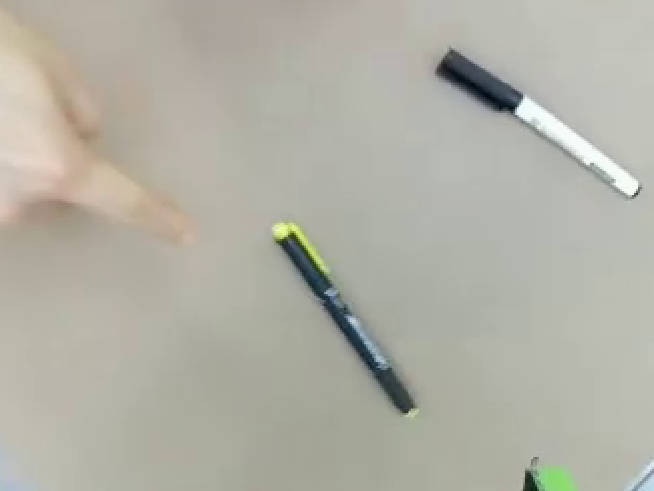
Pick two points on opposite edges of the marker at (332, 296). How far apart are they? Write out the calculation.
Physical size: about 13.5 cm
Edges: (280, 223), (416, 414)
Size in the image = sqrt((416 - 280)^2 + (414 - 223)^2) = 234 px
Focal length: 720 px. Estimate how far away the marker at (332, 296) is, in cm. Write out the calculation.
Distance from the camera = focal length * physical size / size in the image = 720 * 13.5 / 234 = 41.5 cm
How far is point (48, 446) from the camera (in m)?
0.437
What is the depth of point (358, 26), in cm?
38.7
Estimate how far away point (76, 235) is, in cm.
41.6
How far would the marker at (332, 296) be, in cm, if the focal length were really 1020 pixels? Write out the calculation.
Distance from the camera = focal length * physical size / size in the image = 1020 * 13.5 / 234 = 58.8 cm
